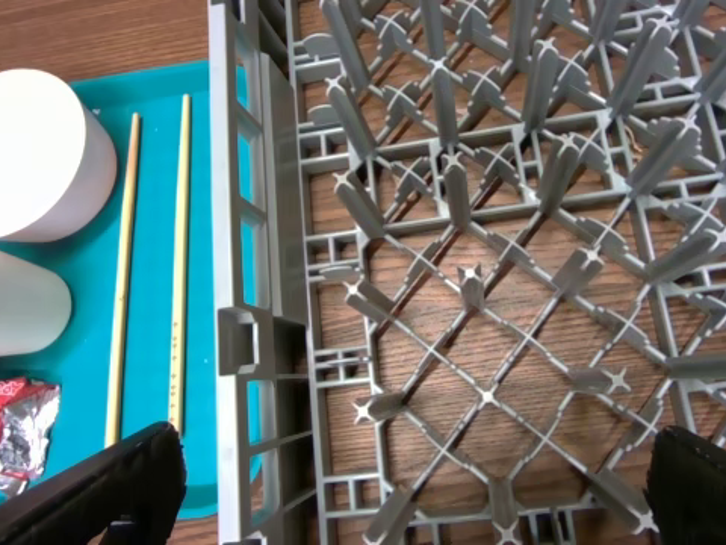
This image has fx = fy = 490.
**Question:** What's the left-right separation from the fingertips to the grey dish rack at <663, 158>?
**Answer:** Right by 120mm.

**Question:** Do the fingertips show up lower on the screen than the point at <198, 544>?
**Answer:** No.

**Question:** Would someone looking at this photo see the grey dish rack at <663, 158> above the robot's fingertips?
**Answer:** Yes.

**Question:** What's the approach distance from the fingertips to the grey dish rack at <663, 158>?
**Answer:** 168mm.

